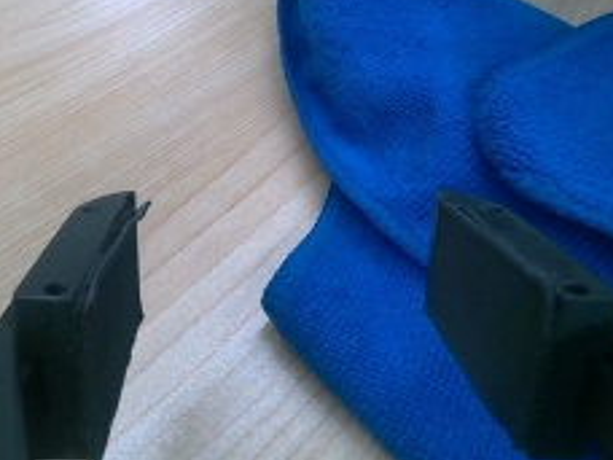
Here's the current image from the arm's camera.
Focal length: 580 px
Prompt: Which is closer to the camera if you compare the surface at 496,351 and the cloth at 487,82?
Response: The surface at 496,351

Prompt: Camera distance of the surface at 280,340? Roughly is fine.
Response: 6 in

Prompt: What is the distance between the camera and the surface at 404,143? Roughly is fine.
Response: 6 in

